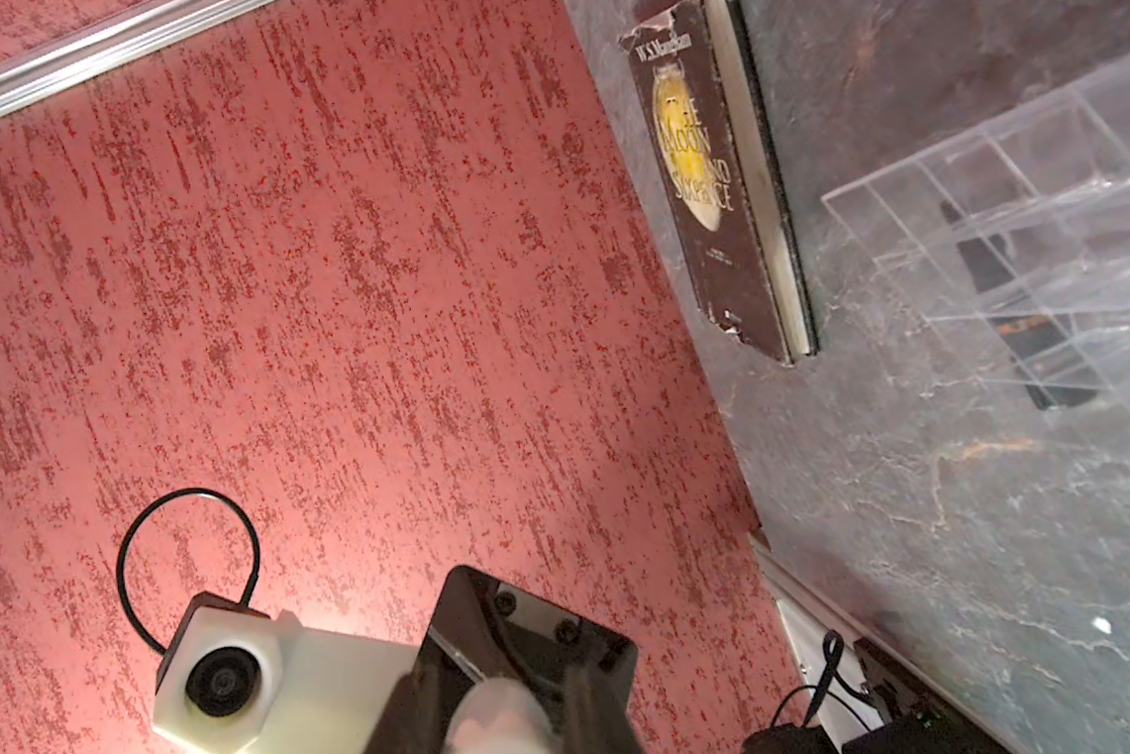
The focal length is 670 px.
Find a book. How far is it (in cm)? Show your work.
Position in the image: (699, 98)
Edges: (674, 6), (779, 362)
Size in the image = √((779 − 674)² + (362 − 6)²) = 371 px
Actual size ≈ 21.7 cm
Distance from the camera = focal length × actual size / size in the image = 670 × 21.7 / 371 = 39.2 cm
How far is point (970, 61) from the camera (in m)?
0.24
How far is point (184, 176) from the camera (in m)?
0.72
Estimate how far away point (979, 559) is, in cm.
33.9
